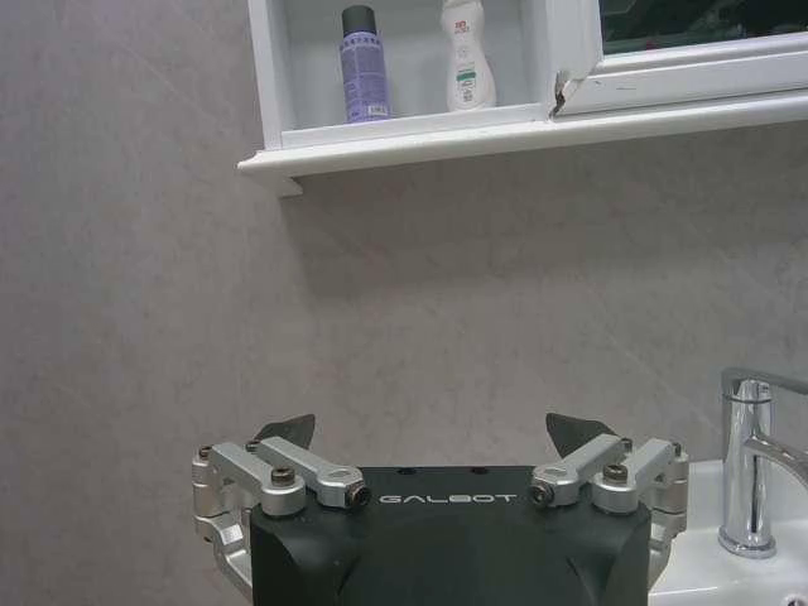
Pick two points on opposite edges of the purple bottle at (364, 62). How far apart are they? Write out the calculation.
Actual size ~ 4.4 cm
Endpoints: (342, 65), (384, 60)
Size in the image = sqrt((384 - 342)**2 + (65 - 60)**2) = 42 px
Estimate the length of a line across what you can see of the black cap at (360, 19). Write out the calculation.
Actual size ~ 3.2 cm
Endpoints: (342, 20), (374, 19)
Size in the image = sqrt((374 - 342)**2 + (20 - 19)**2) = 32 px
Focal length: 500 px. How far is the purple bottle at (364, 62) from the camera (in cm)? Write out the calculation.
Distance = focal length * actual size / size in the image = 500 * 4.4 / 42 = 52.4 cm
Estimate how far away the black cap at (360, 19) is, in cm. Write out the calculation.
Distance = focal length * actual size / size in the image = 500 * 3.2 / 32 = 50.0 cm
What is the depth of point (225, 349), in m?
0.604
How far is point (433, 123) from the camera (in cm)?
47.1
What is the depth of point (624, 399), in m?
0.595
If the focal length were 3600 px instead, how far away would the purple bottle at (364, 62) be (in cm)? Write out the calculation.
Distance = focal length * actual size / size in the image = 3600 * 4.4 / 42 = 377.1 cm
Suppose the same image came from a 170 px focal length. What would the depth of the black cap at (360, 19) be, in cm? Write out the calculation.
Distance = focal length * actual size / size in the image = 170 * 3.2 / 32 = 17.0 cm
